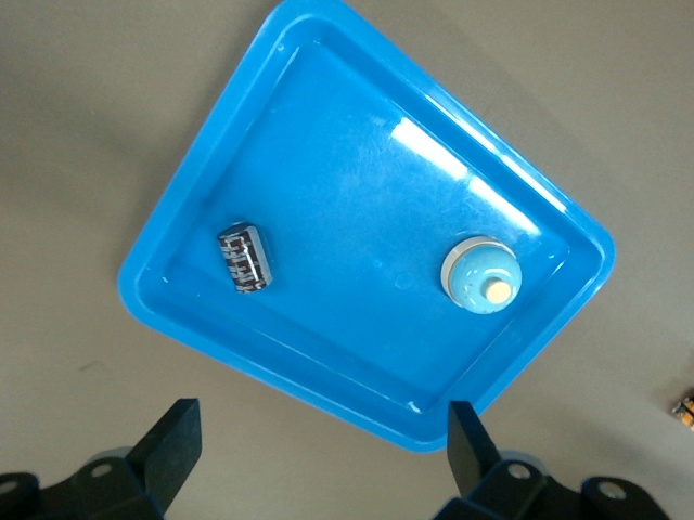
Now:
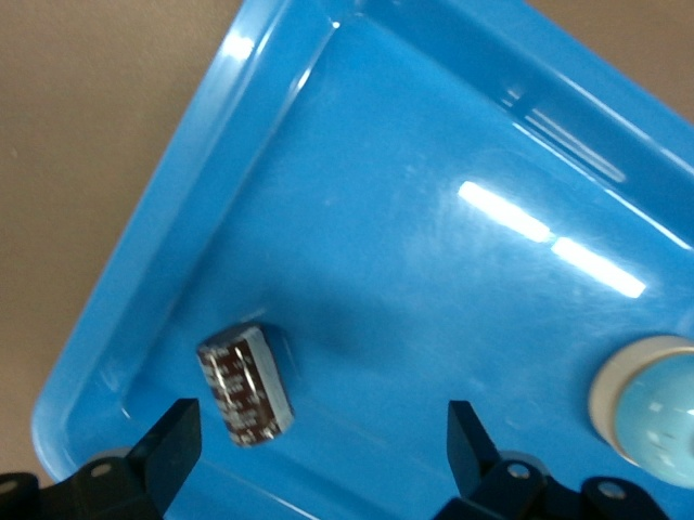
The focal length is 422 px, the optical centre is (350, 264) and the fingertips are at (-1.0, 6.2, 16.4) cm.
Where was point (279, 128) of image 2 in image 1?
[267, 104]
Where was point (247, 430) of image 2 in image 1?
[248, 283]
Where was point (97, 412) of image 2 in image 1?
[151, 277]
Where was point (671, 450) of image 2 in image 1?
[472, 292]
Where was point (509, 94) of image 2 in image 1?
[396, 94]
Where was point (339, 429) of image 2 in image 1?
[298, 288]
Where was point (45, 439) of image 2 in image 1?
[124, 290]
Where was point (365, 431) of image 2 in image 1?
[314, 290]
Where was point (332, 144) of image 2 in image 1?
[297, 117]
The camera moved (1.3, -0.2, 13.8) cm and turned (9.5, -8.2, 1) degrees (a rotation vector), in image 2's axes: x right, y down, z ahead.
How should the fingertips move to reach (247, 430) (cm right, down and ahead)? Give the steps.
Same point in image 1: (248, 283)
Lens distortion: small
Without the rotation = (248, 283) rotated by (-9.5, 8.2, -1) degrees = (310, 354)
Shift in y = 354 − 430 = -76 px
Pixels from centre = 354 − 264 = 90 px
Depth = (focal length × move down − pixels from centre × move ahead) ÷ shift = (422 × (-0.2) − 90 × 13.8) ÷ (-76) = (-84.4 − 1242) ÷ (-76) = -1326.4 ÷ (-76) = 17.5 cm
Right of the camera = (x − centre x) × depth ÷ focal length = (247 − 350) × 17.5 ÷ 422 = -4.3 cm
Down from the camera = (y − centre y) × depth ÷ focal length = (430 − 264) × 17.5 ÷ 422 = 6.9 cm
From the fingertips = (right, down, depth) − fingertips = (-4.3, 6.9, 17.5) − (-1.0, 6.2, 16.4) = (-3.3, 0.7, 1.1) cm
Between the fingers? maybe
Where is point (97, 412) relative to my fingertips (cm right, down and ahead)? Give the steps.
Same point in image 1: (151, 277)
Lens distortion: small
Without the rotation = (151, 277) rotated by (-9.5, 8.2, -1) degrees = (219, 348)
Shift in x = 219 − 97 = 122 px
Pixels from centre = 219 − 350 = -131 px
Depth = (focal length × move right − pixels from centre × move ahead) ÷ shift = (422 × 1.3 − (-131) × 13.8) ÷ 122 = (548.6 − (-1807.8)) ÷ 122 = 2356.4 ÷ 122 = 19.3 cm
Right of the camera ≈ -11.7 cm
Down from the camera ≈ 6.9 cm
From the fingertips = (right, down, depth) − fingertips = (-11.7, 6.9, 19.3) − (-1.0, 6.2, 16.4) = (-10.7, 0.7, 2.9) cm
Between the fingers? no
